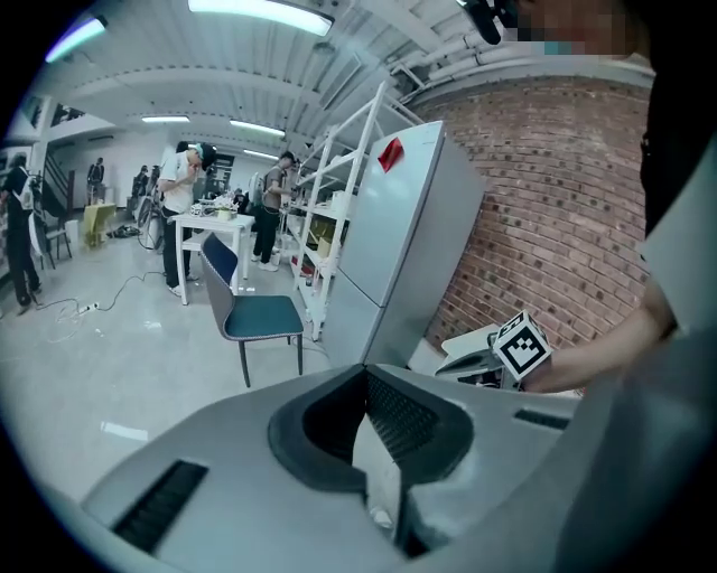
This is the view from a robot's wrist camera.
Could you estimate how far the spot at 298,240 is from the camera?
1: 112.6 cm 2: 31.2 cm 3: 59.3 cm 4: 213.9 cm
4

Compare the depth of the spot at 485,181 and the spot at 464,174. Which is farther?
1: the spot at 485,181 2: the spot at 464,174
1

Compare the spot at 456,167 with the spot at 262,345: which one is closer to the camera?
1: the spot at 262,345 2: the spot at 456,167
2

